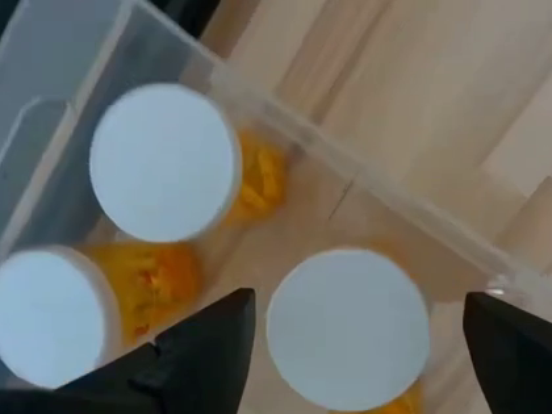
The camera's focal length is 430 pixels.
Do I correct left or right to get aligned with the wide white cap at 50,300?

Left, I think.

